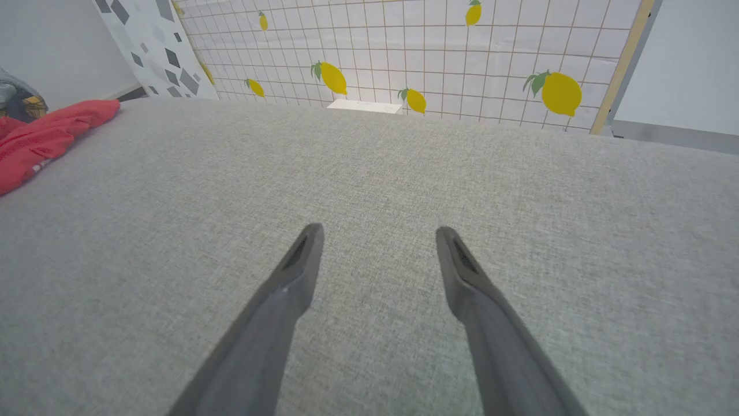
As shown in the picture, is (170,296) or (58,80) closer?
(170,296)

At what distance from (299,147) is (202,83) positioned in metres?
1.165

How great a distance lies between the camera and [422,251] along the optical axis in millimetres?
143

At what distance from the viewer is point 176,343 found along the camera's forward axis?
0.119 metres

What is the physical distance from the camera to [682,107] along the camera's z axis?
26.09 inches

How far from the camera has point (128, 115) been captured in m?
0.366

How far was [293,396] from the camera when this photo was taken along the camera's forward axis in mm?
101

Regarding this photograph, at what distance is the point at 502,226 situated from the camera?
150mm

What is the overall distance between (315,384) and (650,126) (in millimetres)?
1020

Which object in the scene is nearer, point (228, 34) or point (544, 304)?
point (544, 304)

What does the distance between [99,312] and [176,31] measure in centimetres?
123.6

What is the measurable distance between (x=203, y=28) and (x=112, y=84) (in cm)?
108.6

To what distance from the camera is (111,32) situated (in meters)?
1.153

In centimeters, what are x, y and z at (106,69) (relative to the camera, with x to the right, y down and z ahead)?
(-144.8, -76.0, 150.3)

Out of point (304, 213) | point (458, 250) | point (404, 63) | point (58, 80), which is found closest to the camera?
point (458, 250)

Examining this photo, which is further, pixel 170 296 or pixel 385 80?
pixel 385 80

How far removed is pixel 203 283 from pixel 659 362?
0.629ft

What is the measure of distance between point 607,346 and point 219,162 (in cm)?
26.1

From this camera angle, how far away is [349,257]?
144mm

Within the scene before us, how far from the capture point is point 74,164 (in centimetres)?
26.9

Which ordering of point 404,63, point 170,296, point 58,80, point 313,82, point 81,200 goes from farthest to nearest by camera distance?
1. point 58,80
2. point 313,82
3. point 404,63
4. point 81,200
5. point 170,296

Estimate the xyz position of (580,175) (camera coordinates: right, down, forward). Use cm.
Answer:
(13.4, -2.0, 17.8)

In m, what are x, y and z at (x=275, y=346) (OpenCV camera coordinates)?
(-0.022, 0.033, 0.066)
